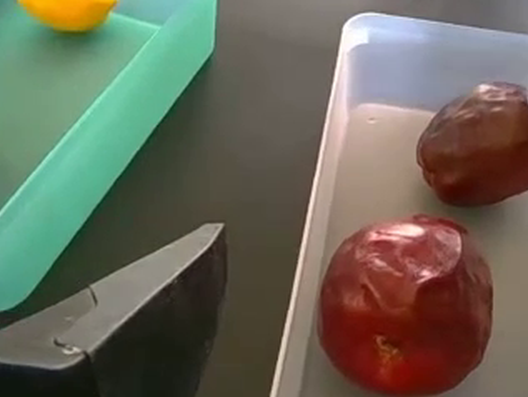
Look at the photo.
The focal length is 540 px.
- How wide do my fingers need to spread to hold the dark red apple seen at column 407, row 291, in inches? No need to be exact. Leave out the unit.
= 3
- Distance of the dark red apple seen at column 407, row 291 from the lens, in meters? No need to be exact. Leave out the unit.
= 0.20
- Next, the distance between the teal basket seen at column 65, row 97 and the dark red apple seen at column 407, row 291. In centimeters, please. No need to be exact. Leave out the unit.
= 27
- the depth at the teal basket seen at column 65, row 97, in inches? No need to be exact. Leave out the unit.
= 14
